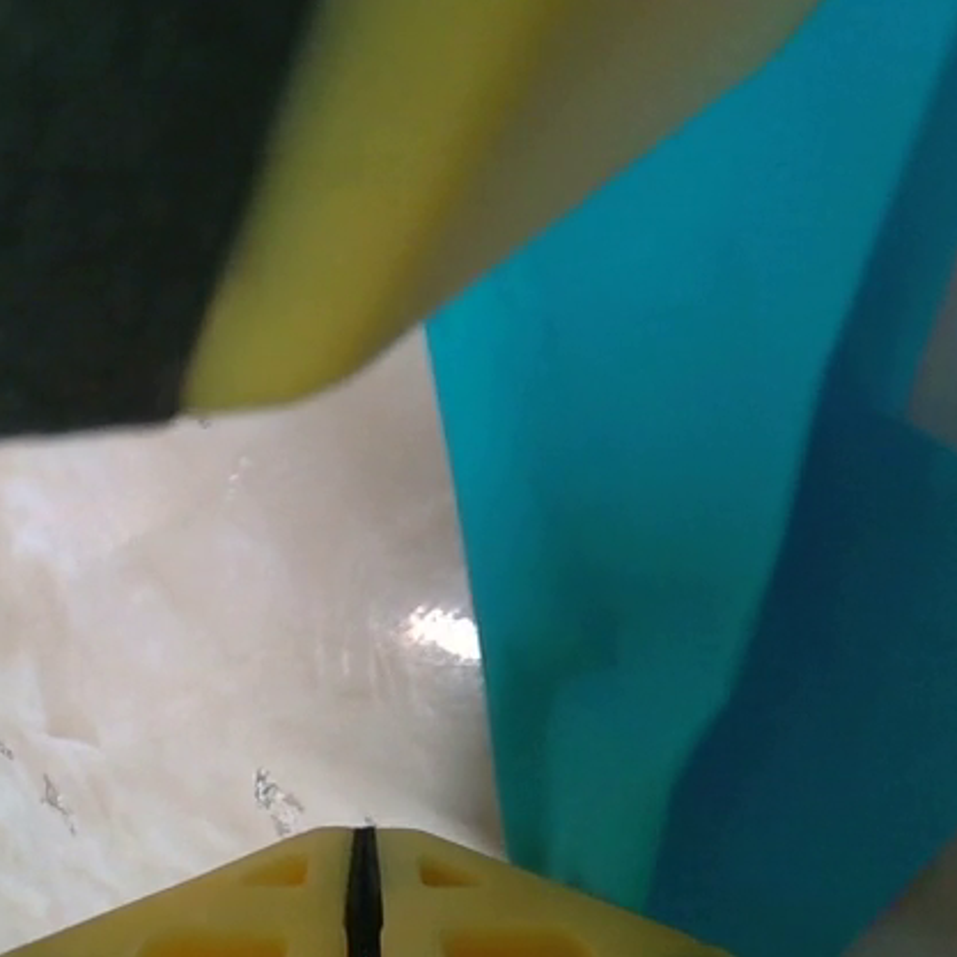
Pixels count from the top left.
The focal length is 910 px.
What planar nudge makes the fingers point straight at the paper at (662, 542) (mm)?
Right by 26 mm, then up by 37 mm
From this vantage point, how far off is the paper at (662, 542) (mm)?
80 mm
